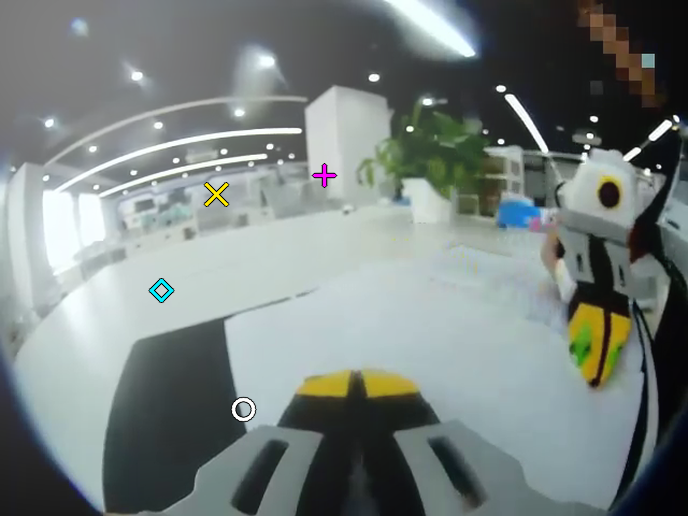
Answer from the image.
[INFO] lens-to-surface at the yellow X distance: 163.8 inches.
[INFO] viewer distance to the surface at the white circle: 3.9 inches.
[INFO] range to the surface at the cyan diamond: 10.9 inches.
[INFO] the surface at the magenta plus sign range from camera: 137.3 inches.
